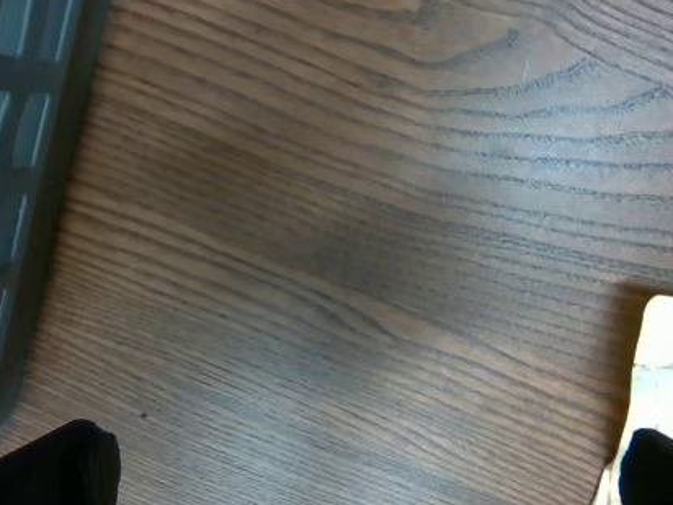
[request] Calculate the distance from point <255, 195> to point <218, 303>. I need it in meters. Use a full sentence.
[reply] The segment joining point <255, 195> and point <218, 303> has a length of 0.052 meters.
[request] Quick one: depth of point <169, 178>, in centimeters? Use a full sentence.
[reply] Seen from the camera, point <169, 178> lies at a depth of 23.1 centimeters.
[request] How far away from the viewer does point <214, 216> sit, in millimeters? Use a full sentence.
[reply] Point <214, 216> lies at roughly 232 millimeters from the camera.
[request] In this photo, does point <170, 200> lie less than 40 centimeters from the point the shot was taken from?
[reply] Yep
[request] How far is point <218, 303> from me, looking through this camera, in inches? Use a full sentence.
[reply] From the viewpoint of this photo, point <218, 303> is 9.5 inches away.
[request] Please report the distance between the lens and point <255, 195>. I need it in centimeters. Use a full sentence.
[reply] Along the camera's viewing axis, point <255, 195> is 22.8 centimeters out.
